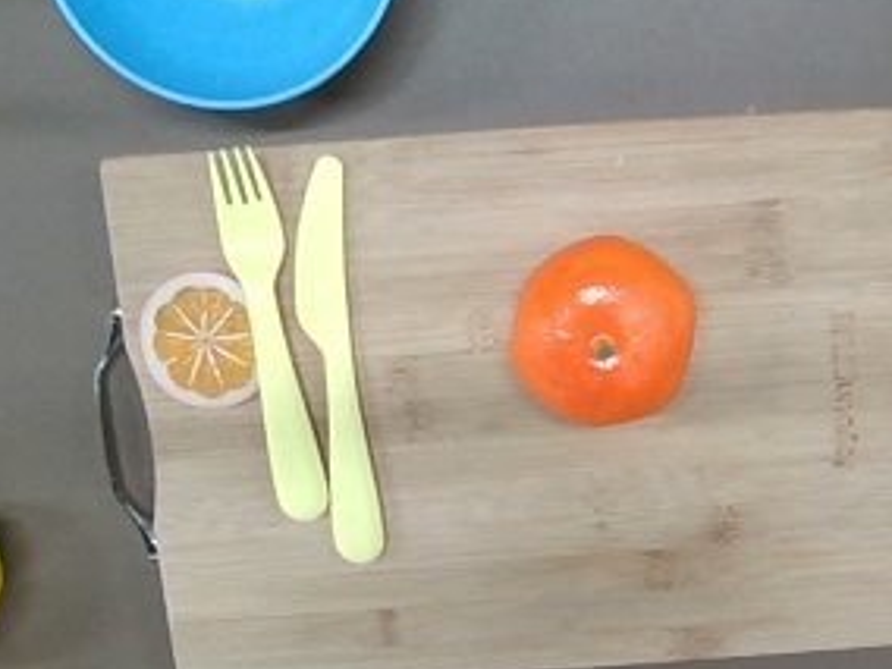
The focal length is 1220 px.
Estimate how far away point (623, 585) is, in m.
0.54
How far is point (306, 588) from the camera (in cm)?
53.8
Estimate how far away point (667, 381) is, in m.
0.47
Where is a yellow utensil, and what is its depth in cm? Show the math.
Location: (249, 215)
Edges: (237, 148), (300, 519)
Span in the image = sqrt((300 - 237)^2 + (519 - 148)^2) = 376 px
True span ≈ 15.8 cm
Depth = focal length * true span / span in the image = 1220 * 15.8 / 376 = 51.3 cm
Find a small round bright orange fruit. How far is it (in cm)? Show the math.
Location: (604, 331)
Edges: (581, 423), (627, 240)
Span in the image = sqrt((627 - 581)^2 + (423 - 240)^2) = 189 px
True span ≈ 7.4 cm
Depth = focal length * true span / span in the image = 1220 * 7.4 / 189 = 47.8 cm
